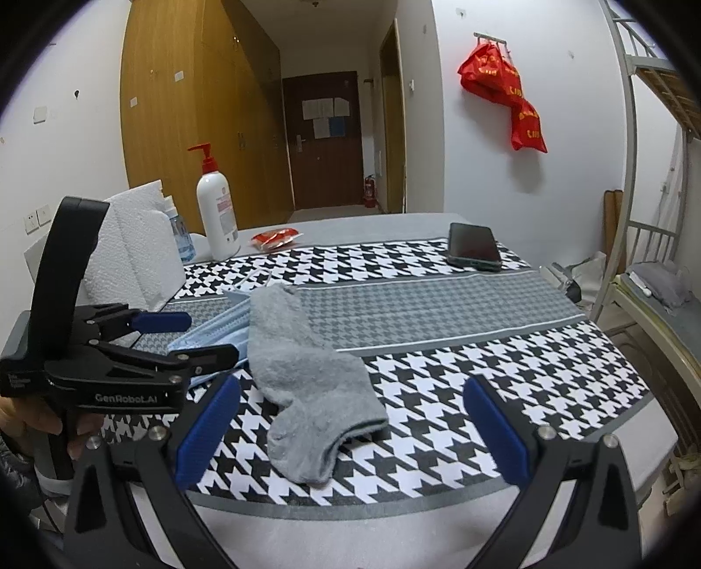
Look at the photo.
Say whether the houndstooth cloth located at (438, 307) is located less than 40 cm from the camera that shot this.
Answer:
Yes
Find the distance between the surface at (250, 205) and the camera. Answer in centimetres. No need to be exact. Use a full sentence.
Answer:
Looking through the camera, the surface at (250, 205) is about 199 cm away.
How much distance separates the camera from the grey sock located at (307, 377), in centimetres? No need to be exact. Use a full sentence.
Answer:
Looking through the camera, the grey sock located at (307, 377) is about 17 cm away.
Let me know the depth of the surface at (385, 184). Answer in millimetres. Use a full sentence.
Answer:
Seen from the camera, the surface at (385, 184) lies at a depth of 2755 mm.
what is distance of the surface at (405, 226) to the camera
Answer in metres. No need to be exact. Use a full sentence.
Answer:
Seen from the camera, the surface at (405, 226) lies at a depth of 0.48 m.
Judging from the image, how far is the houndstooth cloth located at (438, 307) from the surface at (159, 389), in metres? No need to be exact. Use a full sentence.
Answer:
The houndstooth cloth located at (438, 307) and the surface at (159, 389) are 0.24 m apart.
